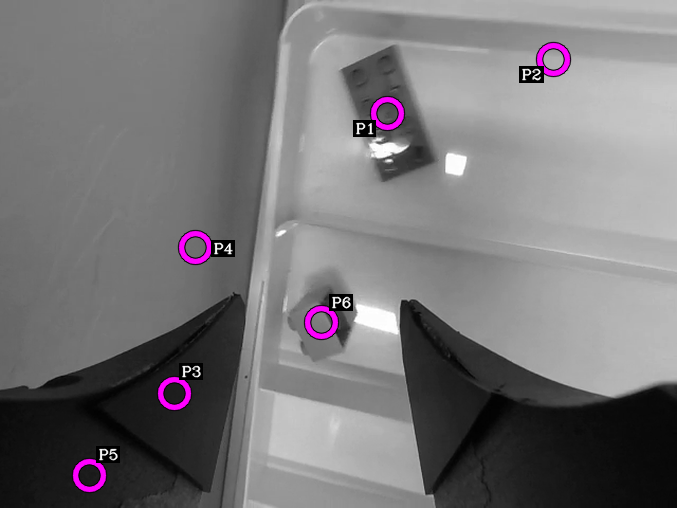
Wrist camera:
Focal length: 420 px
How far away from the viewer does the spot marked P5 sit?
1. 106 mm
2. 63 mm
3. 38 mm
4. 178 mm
2
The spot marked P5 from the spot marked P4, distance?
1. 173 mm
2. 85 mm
1
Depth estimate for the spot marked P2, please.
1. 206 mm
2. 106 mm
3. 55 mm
1
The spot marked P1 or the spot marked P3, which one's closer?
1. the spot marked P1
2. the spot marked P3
2
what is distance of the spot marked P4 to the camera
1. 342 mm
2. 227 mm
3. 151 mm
2
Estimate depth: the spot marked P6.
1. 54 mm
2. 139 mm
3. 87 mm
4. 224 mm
4
